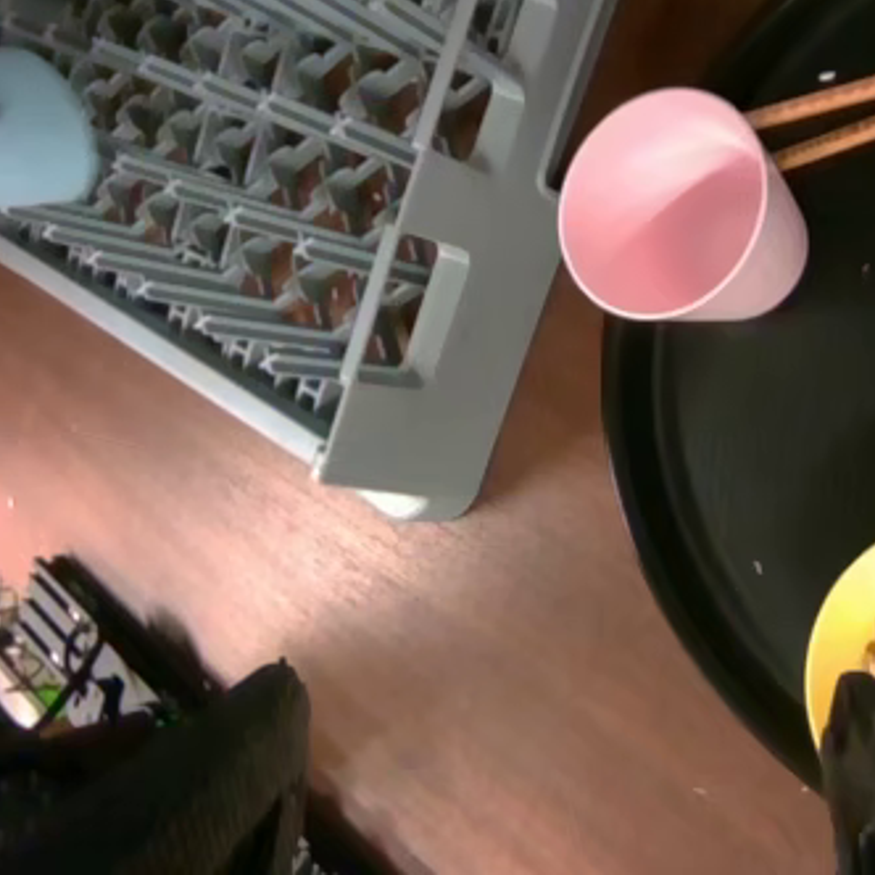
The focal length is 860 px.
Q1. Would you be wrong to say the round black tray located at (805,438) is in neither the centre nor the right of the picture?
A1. yes

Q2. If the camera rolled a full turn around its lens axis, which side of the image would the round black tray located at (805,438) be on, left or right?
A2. right

